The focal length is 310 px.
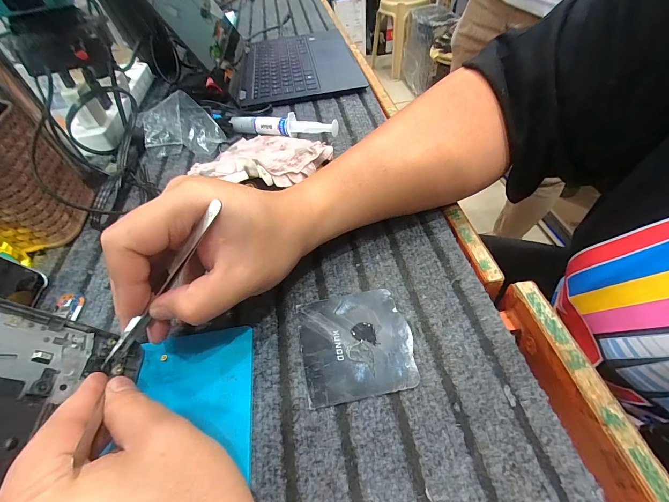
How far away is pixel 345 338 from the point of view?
0.750 feet

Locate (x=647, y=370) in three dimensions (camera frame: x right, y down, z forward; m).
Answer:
(0.212, 0.081, 0.212)

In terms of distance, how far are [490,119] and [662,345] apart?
19.9 centimetres

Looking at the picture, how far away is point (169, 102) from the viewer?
403 mm

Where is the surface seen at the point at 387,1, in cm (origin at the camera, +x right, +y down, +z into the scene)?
(37.6, -175.7, 220.4)

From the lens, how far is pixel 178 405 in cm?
20.5

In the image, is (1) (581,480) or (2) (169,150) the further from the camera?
(2) (169,150)

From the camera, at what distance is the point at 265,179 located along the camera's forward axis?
28.8 centimetres

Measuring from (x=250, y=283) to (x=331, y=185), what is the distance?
10.1 centimetres

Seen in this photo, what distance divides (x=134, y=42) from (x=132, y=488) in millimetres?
690

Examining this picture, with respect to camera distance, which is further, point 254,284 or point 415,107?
point 415,107

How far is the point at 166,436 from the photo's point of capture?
0.141m

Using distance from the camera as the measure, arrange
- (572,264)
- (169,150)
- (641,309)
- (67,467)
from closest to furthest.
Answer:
(67,467) → (641,309) → (572,264) → (169,150)

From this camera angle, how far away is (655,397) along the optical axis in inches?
8.64

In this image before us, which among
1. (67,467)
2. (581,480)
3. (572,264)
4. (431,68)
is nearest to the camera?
(67,467)

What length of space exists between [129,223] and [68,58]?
0.824 ft

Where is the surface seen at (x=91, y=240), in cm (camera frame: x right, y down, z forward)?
(-24.8, -1.1, 32.1)

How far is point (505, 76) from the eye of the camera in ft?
0.880

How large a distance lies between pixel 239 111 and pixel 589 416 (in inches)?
20.25

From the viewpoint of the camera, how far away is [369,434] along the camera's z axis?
190 millimetres

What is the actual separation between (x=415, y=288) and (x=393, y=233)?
6.3cm

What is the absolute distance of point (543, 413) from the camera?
0.190 m
